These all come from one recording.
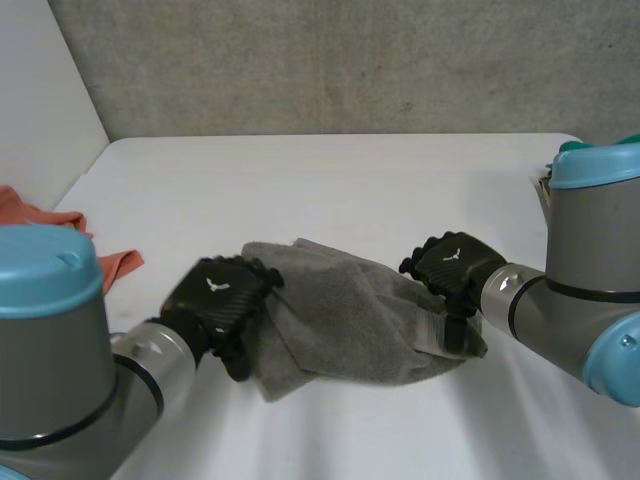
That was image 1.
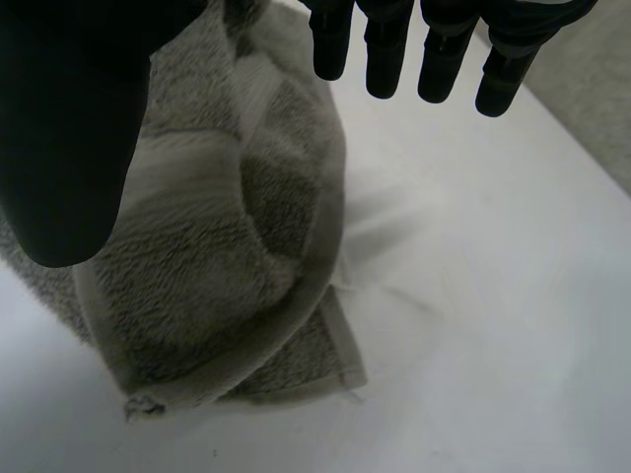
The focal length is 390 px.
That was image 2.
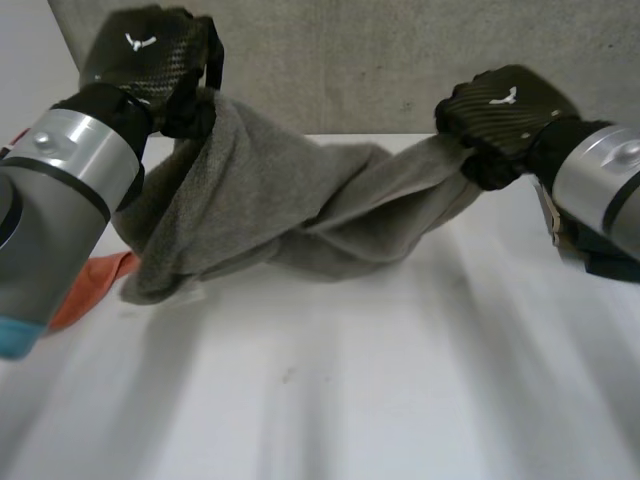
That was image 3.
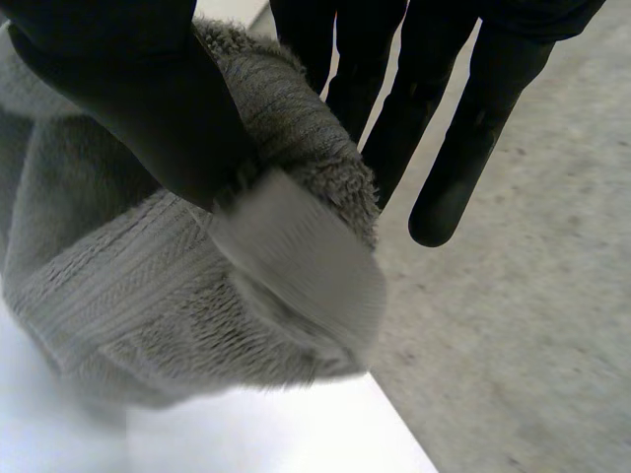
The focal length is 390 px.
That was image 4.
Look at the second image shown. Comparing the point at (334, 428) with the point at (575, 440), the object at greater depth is the point at (575, 440).
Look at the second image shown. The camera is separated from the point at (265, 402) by 6.8 inches.
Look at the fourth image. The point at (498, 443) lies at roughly 22.4 inches from the camera.
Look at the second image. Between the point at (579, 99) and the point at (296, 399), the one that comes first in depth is the point at (296, 399).
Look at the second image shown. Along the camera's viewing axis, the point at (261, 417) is 6.7 inches out.
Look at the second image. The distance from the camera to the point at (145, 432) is 6.0 inches.
